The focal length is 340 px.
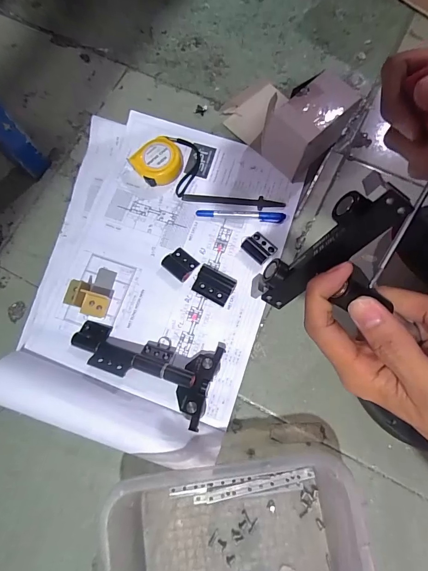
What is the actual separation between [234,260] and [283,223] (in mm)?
94

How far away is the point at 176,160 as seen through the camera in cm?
50.0

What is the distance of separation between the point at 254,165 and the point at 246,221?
0.091 meters

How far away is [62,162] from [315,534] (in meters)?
0.616

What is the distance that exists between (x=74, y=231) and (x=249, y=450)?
0.389 metres

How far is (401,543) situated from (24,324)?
0.553 m

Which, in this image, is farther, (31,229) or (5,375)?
(31,229)

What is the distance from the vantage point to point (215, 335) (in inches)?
18.19

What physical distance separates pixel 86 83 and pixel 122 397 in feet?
1.629

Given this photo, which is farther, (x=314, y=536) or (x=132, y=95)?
(x=132, y=95)

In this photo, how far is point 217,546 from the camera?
0.402m

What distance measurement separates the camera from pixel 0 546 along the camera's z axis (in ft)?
1.330

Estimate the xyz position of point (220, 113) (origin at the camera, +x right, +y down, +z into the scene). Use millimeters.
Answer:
(10, -274, 537)

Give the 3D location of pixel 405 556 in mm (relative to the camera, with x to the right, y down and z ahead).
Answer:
(225, 319, 397)

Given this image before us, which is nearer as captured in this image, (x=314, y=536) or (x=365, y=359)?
(x=365, y=359)

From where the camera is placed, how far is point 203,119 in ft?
1.803

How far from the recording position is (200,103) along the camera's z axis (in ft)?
1.800

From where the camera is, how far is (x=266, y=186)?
1.689ft

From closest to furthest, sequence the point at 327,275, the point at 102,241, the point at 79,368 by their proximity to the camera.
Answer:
1. the point at 327,275
2. the point at 79,368
3. the point at 102,241

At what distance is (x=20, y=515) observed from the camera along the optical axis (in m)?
0.416

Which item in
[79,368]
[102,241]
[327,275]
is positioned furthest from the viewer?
[102,241]

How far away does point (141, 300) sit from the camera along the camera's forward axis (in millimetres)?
474

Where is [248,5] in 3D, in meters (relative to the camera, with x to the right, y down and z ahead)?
(0.062, -0.494, 0.595)
